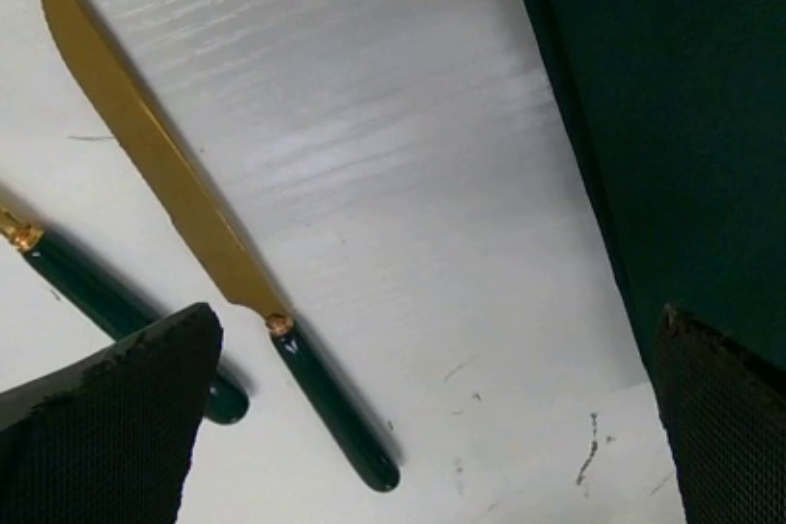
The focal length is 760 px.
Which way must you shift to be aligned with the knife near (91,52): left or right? left
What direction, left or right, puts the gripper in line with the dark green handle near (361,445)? left
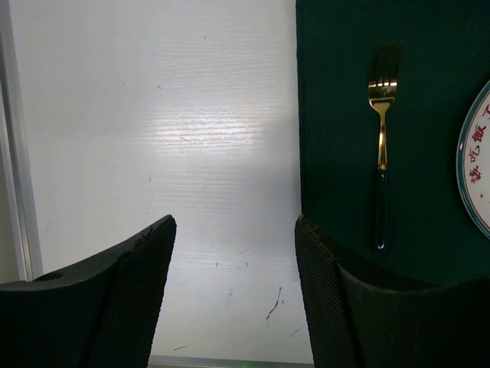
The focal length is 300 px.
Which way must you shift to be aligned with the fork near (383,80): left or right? right
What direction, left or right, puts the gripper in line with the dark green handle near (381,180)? right
